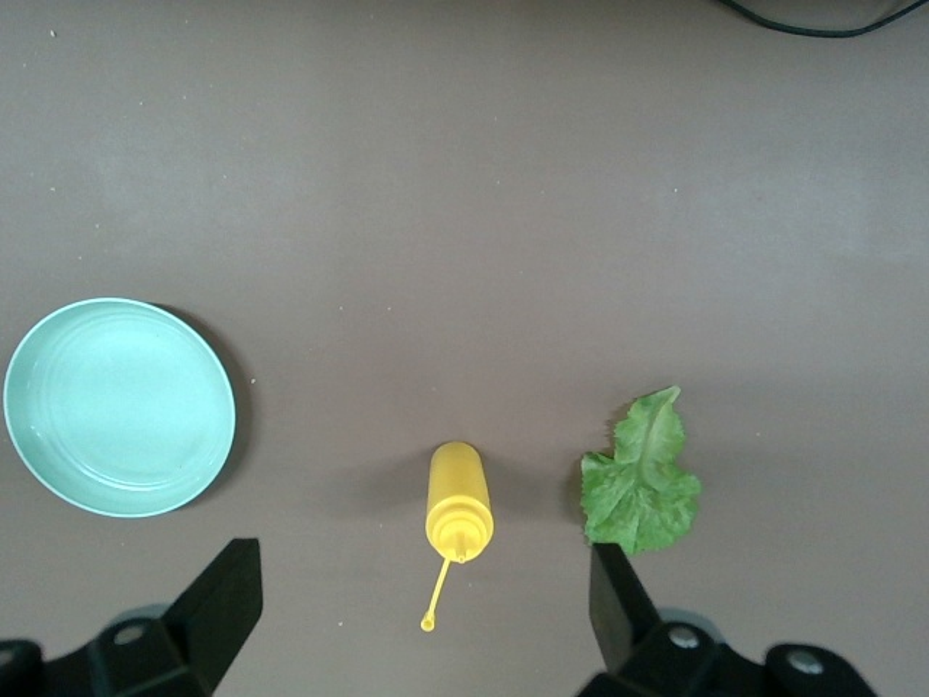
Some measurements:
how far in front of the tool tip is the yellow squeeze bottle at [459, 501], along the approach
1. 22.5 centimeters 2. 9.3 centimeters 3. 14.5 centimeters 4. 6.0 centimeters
1
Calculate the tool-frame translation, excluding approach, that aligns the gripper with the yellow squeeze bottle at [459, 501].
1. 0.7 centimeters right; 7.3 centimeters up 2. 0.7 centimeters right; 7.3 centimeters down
2
